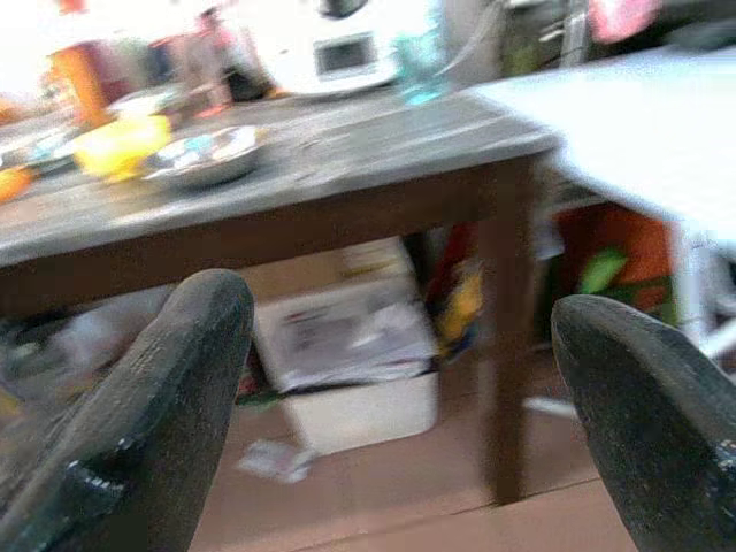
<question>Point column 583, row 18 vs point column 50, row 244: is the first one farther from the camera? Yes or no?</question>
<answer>Yes</answer>
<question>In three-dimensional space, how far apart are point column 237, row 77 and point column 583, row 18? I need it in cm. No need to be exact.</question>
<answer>64 cm</answer>
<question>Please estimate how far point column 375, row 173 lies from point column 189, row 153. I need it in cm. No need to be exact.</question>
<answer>25 cm</answer>
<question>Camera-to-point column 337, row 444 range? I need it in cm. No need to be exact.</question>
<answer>100 cm</answer>
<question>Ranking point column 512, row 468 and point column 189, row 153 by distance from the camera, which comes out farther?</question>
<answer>Point column 512, row 468</answer>
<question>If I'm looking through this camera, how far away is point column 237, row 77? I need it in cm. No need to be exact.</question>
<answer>92 cm</answer>
